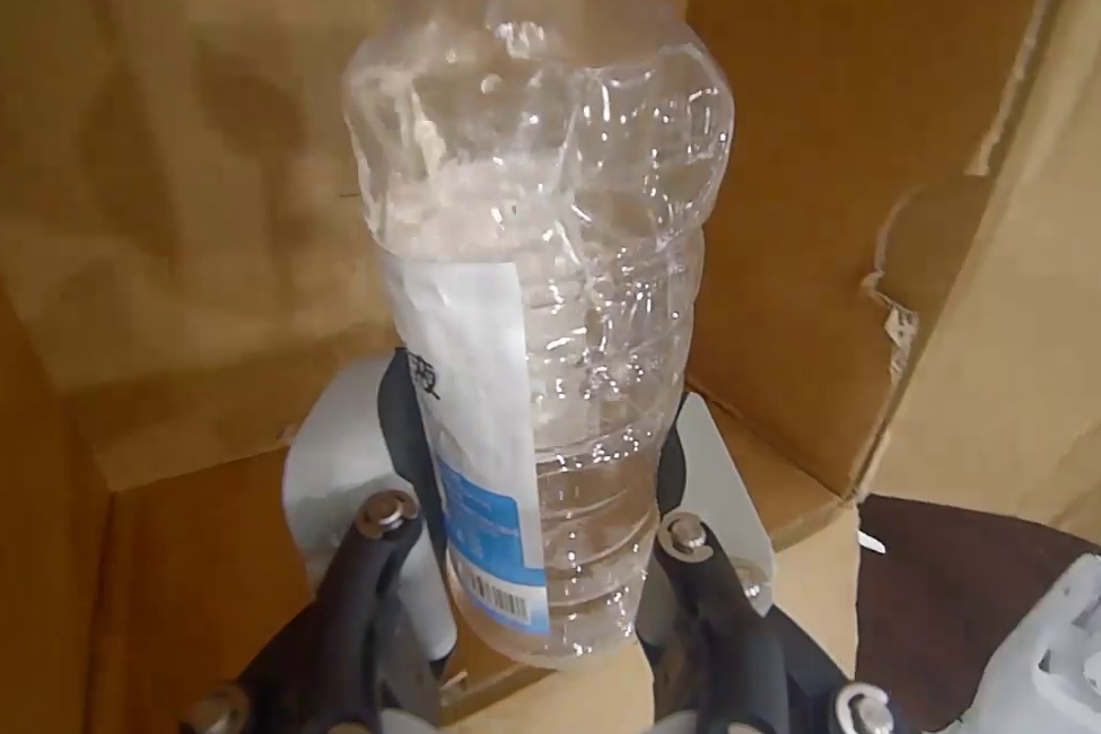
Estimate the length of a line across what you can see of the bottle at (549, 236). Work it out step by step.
Real size ≈ 5.5 cm
Edge pixels: (372, 236), (704, 236)
Size in pixels = 704 − 372 = 332 px
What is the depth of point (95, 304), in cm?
19.4
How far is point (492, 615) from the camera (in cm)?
12.3
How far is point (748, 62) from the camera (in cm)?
21.9
